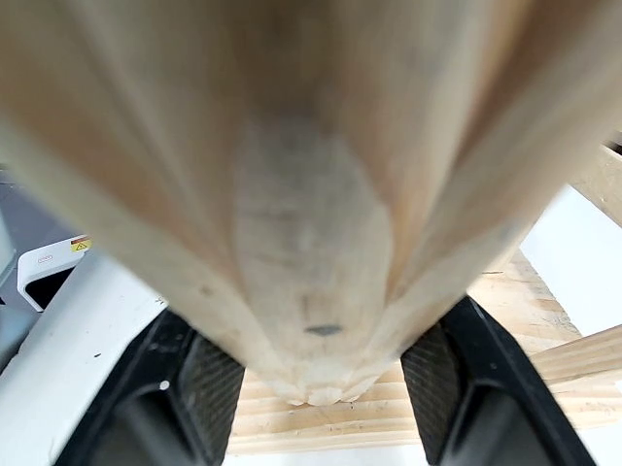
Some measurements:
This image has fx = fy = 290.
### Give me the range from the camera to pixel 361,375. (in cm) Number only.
7.7

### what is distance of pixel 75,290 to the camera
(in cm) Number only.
22.9

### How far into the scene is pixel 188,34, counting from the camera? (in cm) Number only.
3.3

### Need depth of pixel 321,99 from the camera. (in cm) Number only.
3.7

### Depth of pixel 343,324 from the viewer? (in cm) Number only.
6.0

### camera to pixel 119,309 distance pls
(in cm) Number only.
21.9

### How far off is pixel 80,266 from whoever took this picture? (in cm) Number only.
24.9

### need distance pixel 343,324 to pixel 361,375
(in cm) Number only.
2.6

